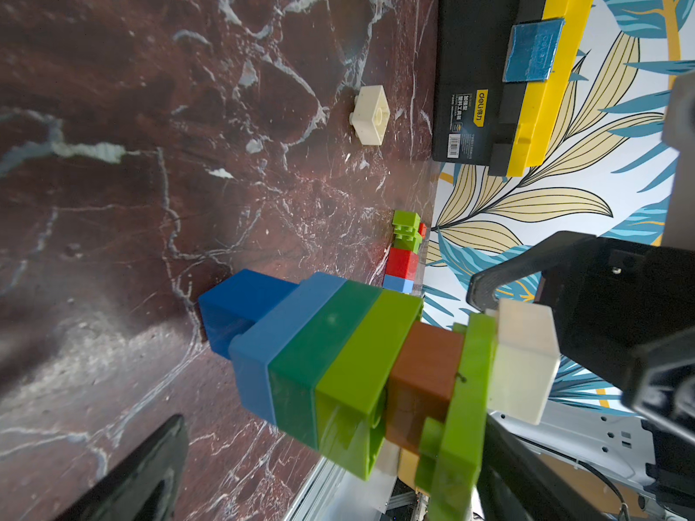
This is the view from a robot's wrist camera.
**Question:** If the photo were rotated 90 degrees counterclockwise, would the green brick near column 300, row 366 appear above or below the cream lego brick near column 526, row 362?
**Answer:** Below

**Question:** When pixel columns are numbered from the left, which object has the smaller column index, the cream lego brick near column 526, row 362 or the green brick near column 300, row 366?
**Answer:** The green brick

